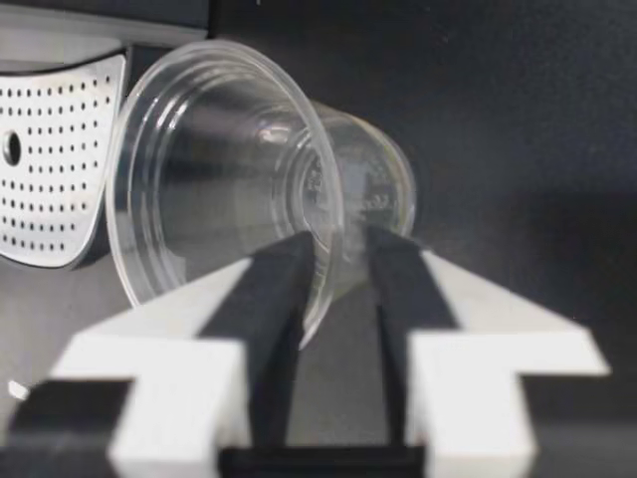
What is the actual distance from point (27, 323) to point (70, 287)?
0.055 m

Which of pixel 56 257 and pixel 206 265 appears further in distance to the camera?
pixel 56 257

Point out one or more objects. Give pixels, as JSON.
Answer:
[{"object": "cup", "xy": [230, 179]}]

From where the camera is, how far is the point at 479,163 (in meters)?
0.197

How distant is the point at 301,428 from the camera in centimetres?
25.1

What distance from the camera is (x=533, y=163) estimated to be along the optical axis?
18.6 centimetres

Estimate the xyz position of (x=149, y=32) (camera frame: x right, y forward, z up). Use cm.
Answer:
(-6.5, 24.7, 8.4)

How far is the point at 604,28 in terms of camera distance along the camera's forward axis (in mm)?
172

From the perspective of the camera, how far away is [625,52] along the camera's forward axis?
0.555ft

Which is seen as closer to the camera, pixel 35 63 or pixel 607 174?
pixel 607 174

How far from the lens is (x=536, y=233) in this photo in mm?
188

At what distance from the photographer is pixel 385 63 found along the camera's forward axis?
0.215m

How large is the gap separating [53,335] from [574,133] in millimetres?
299

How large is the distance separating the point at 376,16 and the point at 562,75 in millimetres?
68

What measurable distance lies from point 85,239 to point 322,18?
0.466 feet

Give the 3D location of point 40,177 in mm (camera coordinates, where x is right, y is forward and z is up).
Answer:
(-130, 300, 33)

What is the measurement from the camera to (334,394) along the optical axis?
24.0 cm

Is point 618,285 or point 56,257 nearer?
point 618,285
